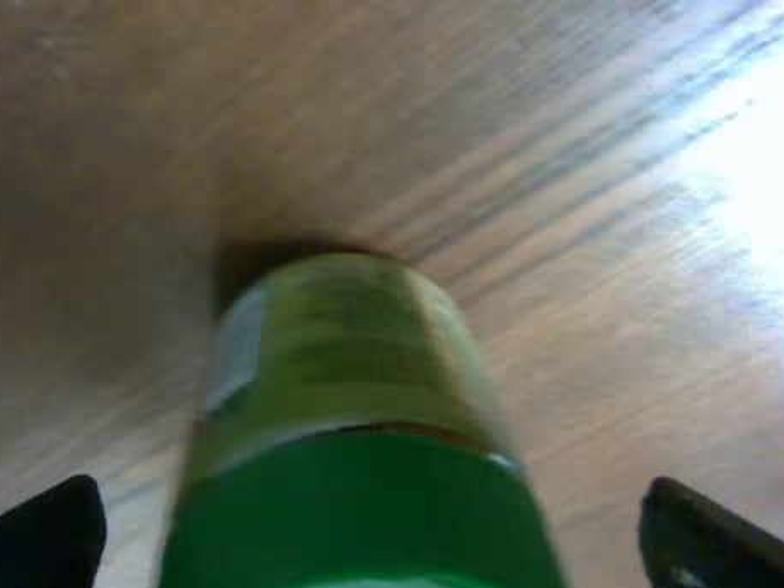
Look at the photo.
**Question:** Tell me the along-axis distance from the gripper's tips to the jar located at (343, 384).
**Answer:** 0.6 cm.

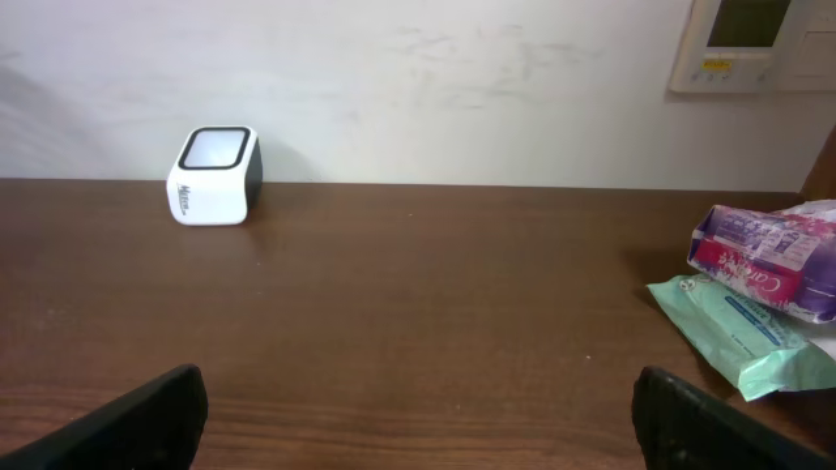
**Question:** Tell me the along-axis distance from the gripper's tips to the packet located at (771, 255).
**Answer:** 19.3 cm.

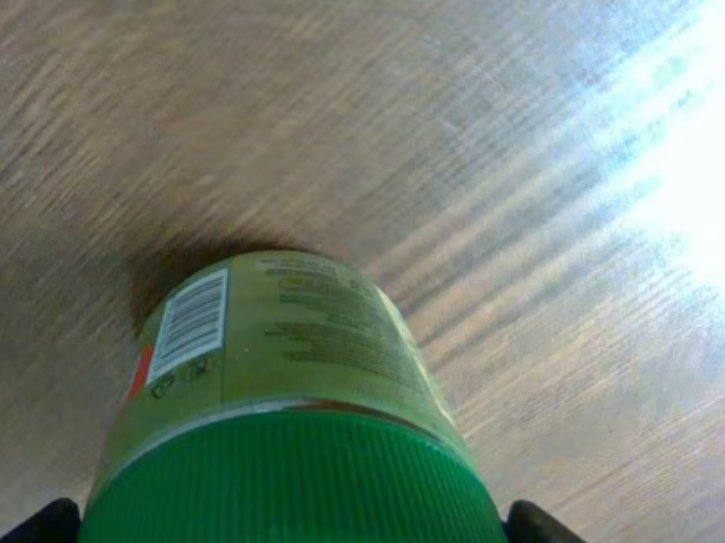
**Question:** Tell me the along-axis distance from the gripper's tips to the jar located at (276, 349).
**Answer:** 1.0 cm.

